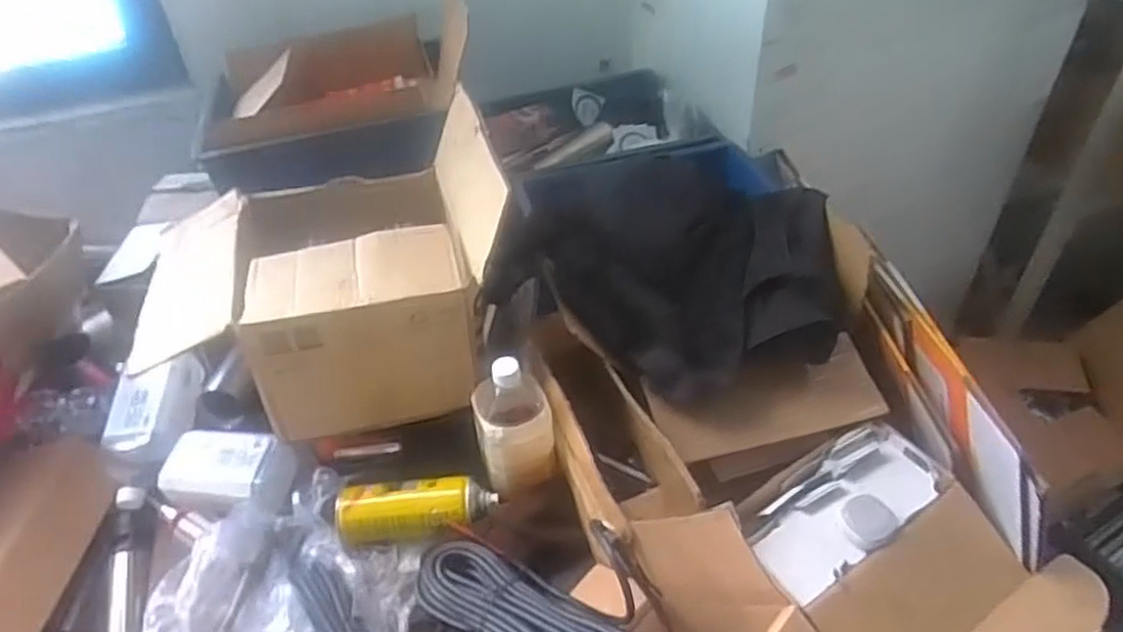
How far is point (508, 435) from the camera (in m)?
0.825
